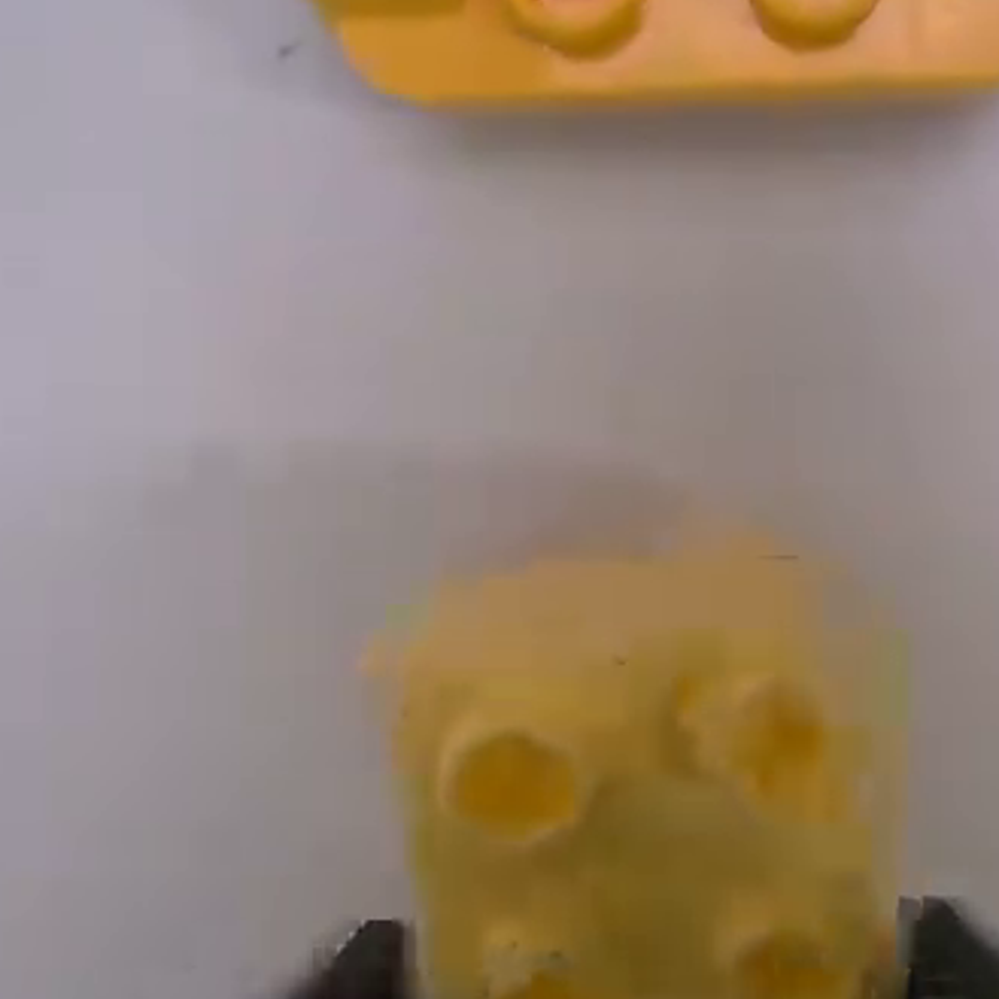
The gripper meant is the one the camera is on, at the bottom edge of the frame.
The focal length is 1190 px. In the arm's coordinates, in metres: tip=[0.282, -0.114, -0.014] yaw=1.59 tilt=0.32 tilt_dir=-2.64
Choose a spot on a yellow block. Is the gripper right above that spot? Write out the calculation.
Yellow block: pixel (645, 851)
Spot straight below the gripper: (660, 973)
Gap right in the picture: about 0.000 m
Gap up in the picture: about 0.015 m
Picture right, in the arm's axes = (cos(yaw), sin(yaw)) = (cos(1.59), sin(1.59)) = (-0.019, 1.000)
Picture up, in the arm's axes = (-sin(yaw), cos(yaw)) = (-1.000, -0.019)
Move = gap right * picture right + gap up * picture up = 0.000 * (-0.019, 1.000) + 0.015 * (-1.000, -0.019) = (-0.015, 0.000) m
New position = tip + move = (0.282, -0.114) + (-0.015, 0.000) = (0.267, -0.114) m
Distance to move = sqrt((-0.015)^2 + 0.000^2) = 0.015 m
Lined up (within 0.02 m)? 0.015 < 0.02, so yes
